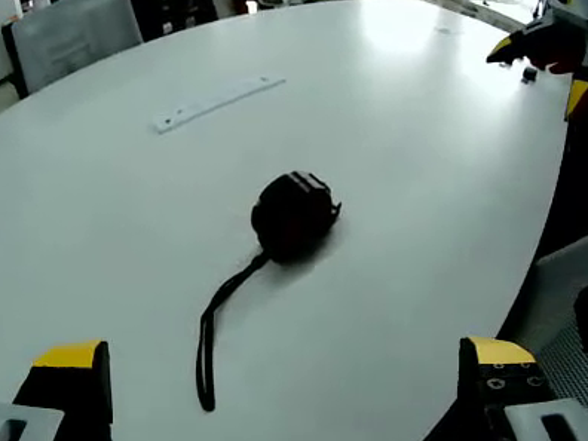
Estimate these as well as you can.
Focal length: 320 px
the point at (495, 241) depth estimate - 35 centimetres.
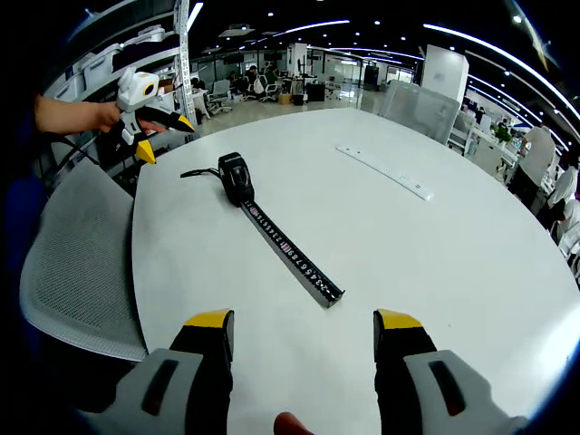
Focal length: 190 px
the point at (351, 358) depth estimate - 17 centimetres.
